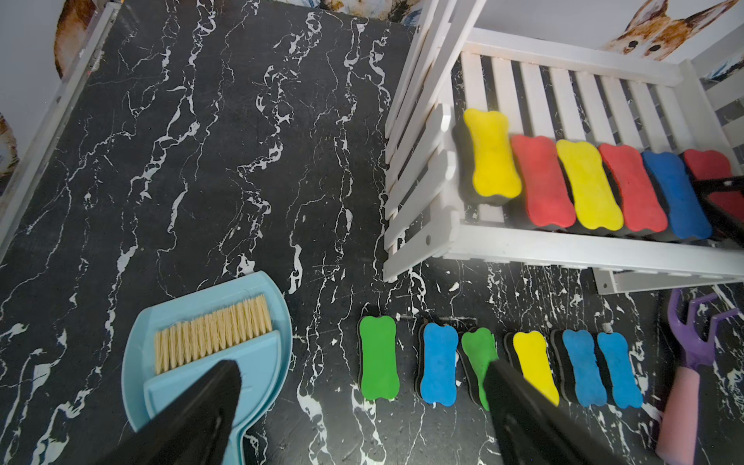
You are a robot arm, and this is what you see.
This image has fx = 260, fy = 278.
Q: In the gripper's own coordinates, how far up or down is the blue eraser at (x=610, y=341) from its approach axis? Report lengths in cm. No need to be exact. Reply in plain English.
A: The up/down move of the end effector in its own frame that lines it up with the blue eraser at (x=610, y=341) is 16cm down.
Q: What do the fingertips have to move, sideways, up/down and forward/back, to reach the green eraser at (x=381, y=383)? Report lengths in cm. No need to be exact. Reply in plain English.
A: You'd move 2cm to the right, 15cm down and 10cm forward.
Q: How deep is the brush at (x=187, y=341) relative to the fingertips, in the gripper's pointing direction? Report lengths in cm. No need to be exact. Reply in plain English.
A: Close to 11cm.
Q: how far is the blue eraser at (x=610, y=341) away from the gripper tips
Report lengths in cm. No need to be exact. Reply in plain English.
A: It's 36cm.
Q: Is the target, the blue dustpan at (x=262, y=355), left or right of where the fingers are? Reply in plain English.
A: The blue dustpan at (x=262, y=355)? left.
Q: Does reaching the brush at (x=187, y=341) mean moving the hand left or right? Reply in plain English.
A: Left, judging by the image.
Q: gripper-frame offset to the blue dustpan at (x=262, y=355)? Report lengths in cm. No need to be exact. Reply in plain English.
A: In the end effector's own frame, reaching the blue dustpan at (x=262, y=355) takes a move of 10cm to the left, 13cm down and 11cm forward.
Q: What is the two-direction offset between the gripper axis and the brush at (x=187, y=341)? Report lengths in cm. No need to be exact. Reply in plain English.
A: The in-plane displacement from the gripper axis to the brush at (x=187, y=341) amounts to 17cm to the left and 12cm down.
